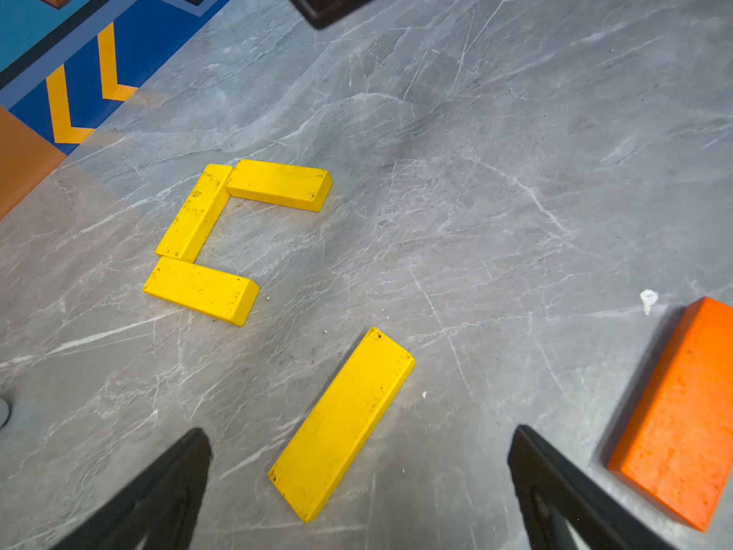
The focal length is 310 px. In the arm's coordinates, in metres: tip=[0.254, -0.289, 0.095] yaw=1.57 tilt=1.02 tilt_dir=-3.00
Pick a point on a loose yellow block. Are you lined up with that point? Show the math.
Loose yellow block: pixel (343, 422)
Where the gripper would land, going straight down: (397, 450)
Error right in the image ≈ -0.026 m
Error up in the image ≈ 0.012 m
Image right, in the arm's axes = (cos(yaw), sin(yaw)) = (cos(1.57), sin(1.57)) = (0.001, 1.000)
Image up, in the arm's axes = (-sin(yaw), cos(yaw)) = (-1.000, 0.001)
Move = error right × image right + error up × image up = -0.026 × (0.001, 1.000) + 0.012 × (-1.000, 0.001) = (-0.012, -0.026) m
New position = tip + move = (0.254, -0.289) + (-0.012, -0.026) = (0.242, -0.315) m
Length of the move = √((-0.012)² + (-0.026)²) = 0.029 m
Lined up (within 0.02 m)? 0.029 ≥ 0.02, so no
